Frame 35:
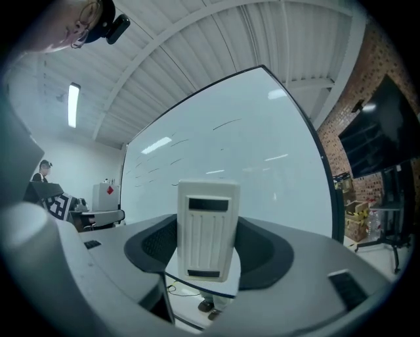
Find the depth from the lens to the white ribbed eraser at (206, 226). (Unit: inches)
3.2
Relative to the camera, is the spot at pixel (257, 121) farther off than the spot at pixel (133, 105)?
No
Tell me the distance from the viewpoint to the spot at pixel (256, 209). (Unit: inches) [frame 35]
9.1
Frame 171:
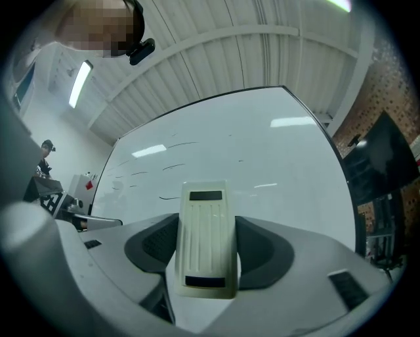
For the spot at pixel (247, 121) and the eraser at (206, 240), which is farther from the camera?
spot at pixel (247, 121)
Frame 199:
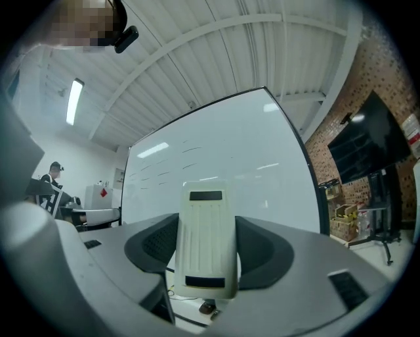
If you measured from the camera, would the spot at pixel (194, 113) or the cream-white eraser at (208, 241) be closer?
cream-white eraser at (208, 241)
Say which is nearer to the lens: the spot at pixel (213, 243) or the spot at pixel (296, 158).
spot at pixel (213, 243)
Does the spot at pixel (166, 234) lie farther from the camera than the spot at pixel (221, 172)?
No
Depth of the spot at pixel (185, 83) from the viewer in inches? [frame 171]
46.2
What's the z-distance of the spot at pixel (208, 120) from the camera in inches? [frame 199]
19.9
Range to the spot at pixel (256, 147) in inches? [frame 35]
10.5
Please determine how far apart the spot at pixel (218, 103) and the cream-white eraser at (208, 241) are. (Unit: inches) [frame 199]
24.3
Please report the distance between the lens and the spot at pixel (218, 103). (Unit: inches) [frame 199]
20.2
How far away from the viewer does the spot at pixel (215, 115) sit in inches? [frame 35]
14.3
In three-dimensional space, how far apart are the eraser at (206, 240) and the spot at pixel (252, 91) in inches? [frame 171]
21.2
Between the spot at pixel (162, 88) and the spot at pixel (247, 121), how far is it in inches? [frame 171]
65.1
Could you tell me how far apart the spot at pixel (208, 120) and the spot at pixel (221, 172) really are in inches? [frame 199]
12.0
